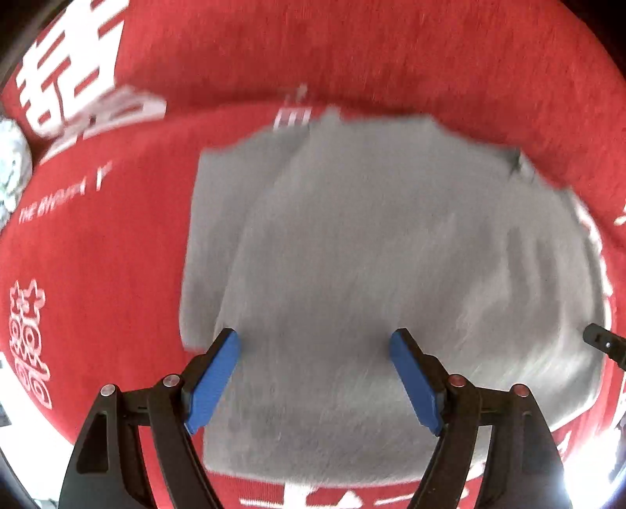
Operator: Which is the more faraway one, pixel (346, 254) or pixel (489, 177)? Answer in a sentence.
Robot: Pixel (489, 177) lies farther out.
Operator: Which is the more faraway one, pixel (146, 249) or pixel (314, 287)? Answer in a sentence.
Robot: Pixel (146, 249) lies farther out.
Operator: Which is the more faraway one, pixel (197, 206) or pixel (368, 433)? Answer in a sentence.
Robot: Pixel (197, 206) lies farther out.
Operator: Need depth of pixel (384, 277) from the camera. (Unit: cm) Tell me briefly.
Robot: Looks like 14.9 cm.
